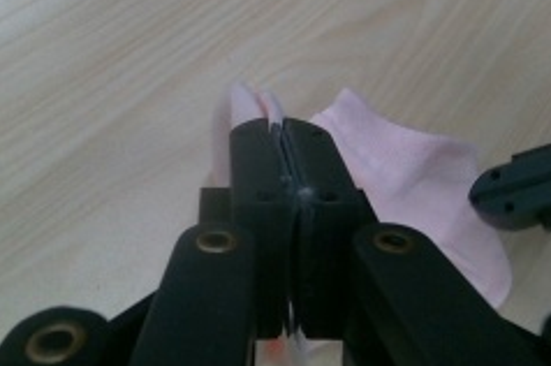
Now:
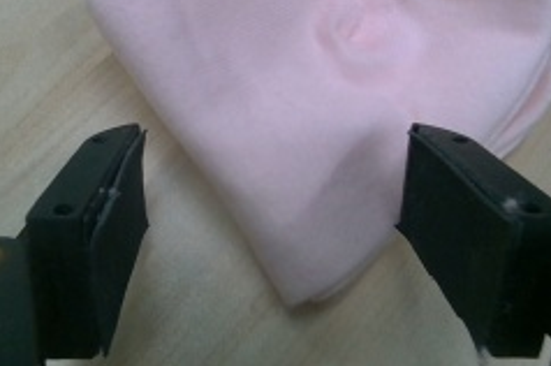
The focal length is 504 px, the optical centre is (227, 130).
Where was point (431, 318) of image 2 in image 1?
out of view
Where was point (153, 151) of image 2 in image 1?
hidden
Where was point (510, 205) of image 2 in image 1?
on the gripper
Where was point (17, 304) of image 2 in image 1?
on the gripper
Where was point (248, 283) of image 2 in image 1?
out of view
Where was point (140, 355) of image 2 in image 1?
out of view
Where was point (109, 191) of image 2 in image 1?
on the gripper
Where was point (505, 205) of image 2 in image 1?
on the gripper
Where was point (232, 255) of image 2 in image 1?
out of view
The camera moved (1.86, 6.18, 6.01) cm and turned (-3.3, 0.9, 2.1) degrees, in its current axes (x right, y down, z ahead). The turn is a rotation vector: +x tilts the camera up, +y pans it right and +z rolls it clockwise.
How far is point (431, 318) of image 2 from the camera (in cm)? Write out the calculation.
In image 1: out of view, so can't triangulate
Estimated depth ≈ 11.0 cm
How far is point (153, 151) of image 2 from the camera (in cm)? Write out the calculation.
In image 1: hidden, so can't triangulate
Estimated depth ≈ 12.1 cm
